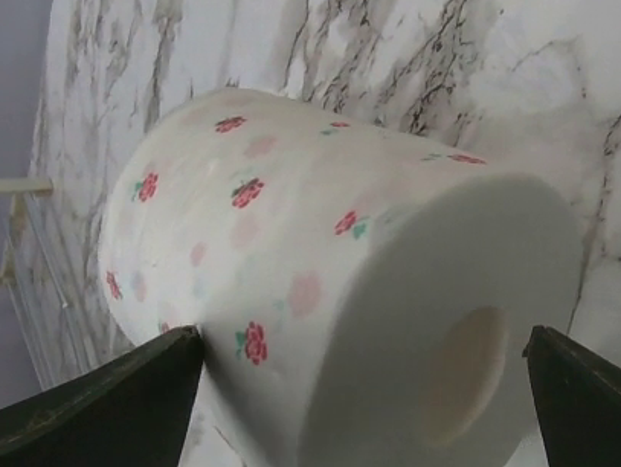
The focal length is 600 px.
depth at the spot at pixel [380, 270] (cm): 11.6
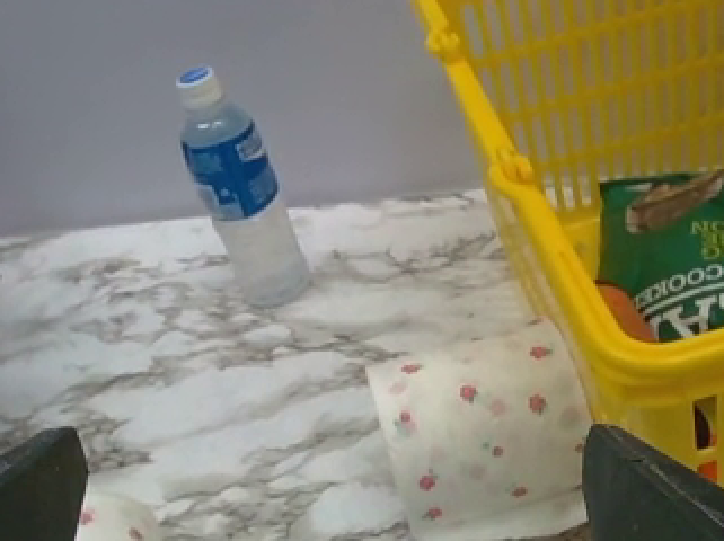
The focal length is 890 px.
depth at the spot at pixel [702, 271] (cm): 56.5
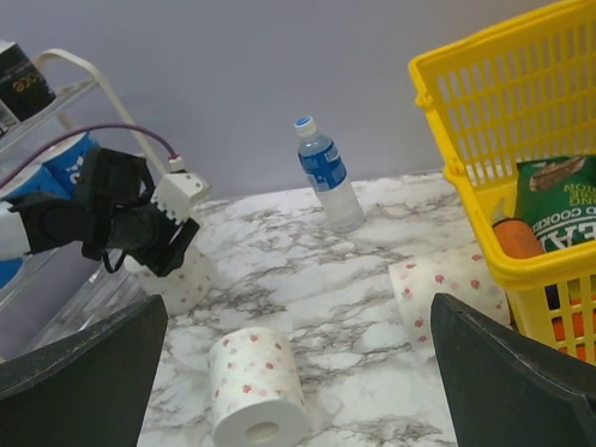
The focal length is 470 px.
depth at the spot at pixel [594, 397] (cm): 6.4
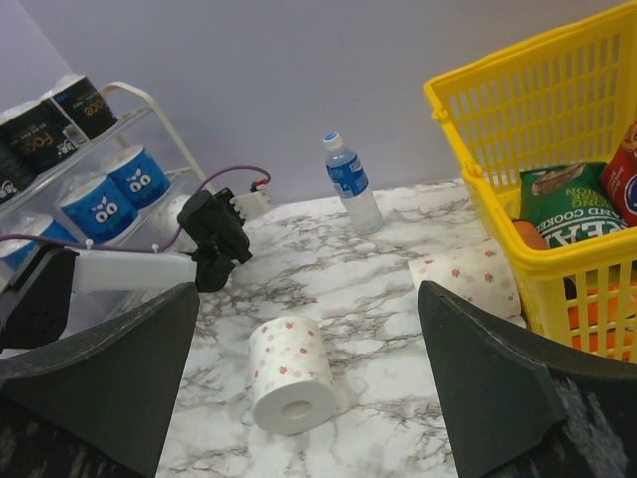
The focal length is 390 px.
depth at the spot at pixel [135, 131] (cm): 102.3
